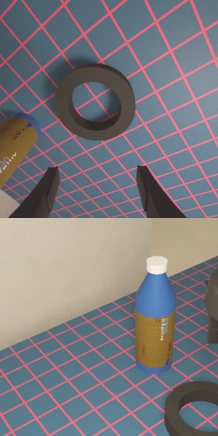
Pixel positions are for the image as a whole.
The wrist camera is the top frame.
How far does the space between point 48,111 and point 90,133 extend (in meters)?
0.080

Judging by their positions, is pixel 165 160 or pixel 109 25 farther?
pixel 165 160

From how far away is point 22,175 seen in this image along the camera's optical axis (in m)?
0.336

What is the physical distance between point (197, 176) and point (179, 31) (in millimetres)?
250

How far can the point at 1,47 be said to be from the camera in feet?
0.695

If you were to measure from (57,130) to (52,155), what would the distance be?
0.209 ft

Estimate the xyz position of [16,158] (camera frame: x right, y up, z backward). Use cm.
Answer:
(-12.6, -6.8, -20.6)

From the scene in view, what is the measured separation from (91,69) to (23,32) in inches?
4.19

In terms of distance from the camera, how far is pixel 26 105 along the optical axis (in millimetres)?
252

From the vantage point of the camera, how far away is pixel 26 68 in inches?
8.80

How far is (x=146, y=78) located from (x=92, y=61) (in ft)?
0.253

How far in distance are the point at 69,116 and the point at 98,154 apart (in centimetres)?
10.4

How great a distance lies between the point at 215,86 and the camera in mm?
218

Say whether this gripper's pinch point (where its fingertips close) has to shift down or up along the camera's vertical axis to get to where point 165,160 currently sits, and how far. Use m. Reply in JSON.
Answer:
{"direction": "down", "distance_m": 0.040}

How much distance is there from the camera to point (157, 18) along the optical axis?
0.609ft

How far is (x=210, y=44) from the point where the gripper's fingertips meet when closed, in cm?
19.6

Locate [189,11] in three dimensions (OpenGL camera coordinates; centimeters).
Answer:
(8.9, 10.9, -18.1)

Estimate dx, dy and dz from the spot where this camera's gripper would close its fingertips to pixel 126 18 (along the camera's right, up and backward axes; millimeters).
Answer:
(29, 156, -67)

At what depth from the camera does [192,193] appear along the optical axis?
1.038 ft

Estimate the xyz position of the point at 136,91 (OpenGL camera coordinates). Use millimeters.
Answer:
(39, 24, -229)

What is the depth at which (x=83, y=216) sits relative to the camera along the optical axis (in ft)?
1.272

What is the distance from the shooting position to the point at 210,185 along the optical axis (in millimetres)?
303

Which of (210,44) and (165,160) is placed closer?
(210,44)
